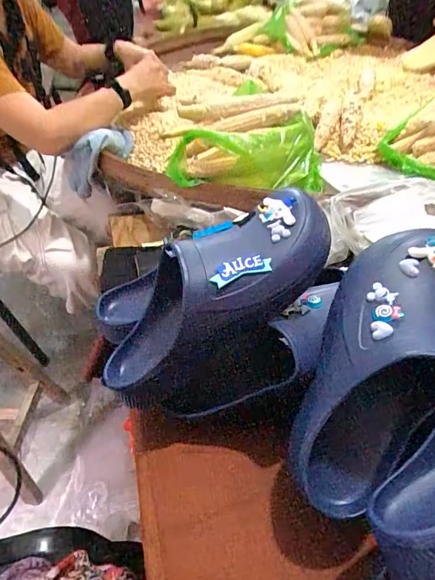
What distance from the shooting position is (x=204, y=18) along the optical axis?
1.721 metres

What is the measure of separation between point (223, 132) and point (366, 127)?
1.580 ft

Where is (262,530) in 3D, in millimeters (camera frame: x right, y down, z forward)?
(46, 245, 423)

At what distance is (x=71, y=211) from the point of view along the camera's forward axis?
1189 mm

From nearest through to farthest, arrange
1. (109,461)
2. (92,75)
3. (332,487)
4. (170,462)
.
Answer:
1. (332,487)
2. (170,462)
3. (109,461)
4. (92,75)

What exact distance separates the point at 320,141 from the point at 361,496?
846 mm

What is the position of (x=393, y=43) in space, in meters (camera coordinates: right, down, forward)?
(0.652, -0.912, 1.540)

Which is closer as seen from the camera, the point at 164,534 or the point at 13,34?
the point at 164,534

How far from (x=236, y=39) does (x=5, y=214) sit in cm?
115.9

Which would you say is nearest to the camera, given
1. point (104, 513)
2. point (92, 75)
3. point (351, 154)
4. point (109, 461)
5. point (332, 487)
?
point (332, 487)

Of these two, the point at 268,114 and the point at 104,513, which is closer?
the point at 268,114

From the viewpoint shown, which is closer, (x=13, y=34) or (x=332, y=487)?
(x=332, y=487)

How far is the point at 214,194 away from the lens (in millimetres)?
749

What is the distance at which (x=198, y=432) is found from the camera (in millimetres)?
482

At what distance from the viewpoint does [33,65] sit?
1.171 m

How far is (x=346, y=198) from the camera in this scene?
24.45 inches

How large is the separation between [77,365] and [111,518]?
0.563 m

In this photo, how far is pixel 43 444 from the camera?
1.188 meters

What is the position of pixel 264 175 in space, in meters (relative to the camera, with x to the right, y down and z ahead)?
(0.083, -0.201, 0.731)

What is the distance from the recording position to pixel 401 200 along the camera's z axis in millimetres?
655

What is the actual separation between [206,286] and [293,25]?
1.488m

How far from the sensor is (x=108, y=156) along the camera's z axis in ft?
2.801

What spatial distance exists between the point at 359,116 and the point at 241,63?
1.901 ft
